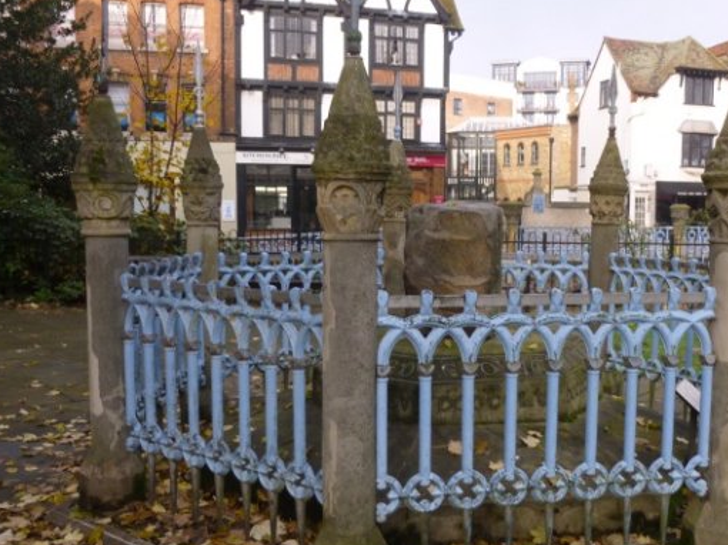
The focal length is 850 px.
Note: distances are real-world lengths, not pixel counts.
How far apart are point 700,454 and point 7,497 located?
15.8 feet

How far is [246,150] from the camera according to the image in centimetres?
3563

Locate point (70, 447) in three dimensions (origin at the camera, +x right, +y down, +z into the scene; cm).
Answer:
(-255, 153, 765)

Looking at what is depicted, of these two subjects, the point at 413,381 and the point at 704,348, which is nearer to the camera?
the point at 704,348

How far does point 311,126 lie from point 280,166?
2.23 m

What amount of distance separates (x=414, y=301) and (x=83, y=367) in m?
7.71

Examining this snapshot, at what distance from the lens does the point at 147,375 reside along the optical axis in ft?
18.4

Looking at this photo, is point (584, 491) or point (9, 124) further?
point (9, 124)

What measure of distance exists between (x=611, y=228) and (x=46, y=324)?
33.8 ft

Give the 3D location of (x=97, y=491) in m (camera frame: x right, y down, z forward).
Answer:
(-1.74, 1.45, 5.73)

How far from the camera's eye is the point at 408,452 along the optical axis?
211 inches

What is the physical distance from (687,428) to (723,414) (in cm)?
215

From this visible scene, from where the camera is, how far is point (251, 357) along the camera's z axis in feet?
16.1

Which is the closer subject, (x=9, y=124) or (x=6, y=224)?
(x=6, y=224)

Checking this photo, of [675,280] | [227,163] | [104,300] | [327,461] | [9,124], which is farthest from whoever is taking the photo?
[227,163]

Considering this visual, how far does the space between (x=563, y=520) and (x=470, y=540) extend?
2.27 ft

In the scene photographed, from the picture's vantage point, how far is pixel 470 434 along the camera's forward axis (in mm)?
4439

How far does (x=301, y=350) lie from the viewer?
4.52 metres

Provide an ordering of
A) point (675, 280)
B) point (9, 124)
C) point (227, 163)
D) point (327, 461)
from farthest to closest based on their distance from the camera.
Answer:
point (227, 163) → point (9, 124) → point (675, 280) → point (327, 461)

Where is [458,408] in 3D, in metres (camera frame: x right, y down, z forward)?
(0.64, 0.92, 5.68)

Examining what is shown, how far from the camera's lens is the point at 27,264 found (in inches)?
715

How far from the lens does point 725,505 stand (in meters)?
4.64

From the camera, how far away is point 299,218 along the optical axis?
36062 mm
